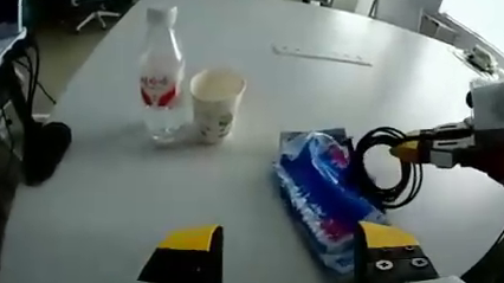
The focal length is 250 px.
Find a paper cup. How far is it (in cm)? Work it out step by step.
Position in the image: (217, 89)
Edges: (218, 69), (218, 141)
Apparent span = 141 − 69 = 72 px
Physical span ≈ 9.5 cm
Distance from the camera = focal length × physical span / apparent span = 250 × 9.5 / 72 = 33.0 cm
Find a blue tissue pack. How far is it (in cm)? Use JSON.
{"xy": [327, 207], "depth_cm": 25.9}
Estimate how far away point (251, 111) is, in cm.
39.8
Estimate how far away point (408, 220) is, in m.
0.296
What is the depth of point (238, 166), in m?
0.307
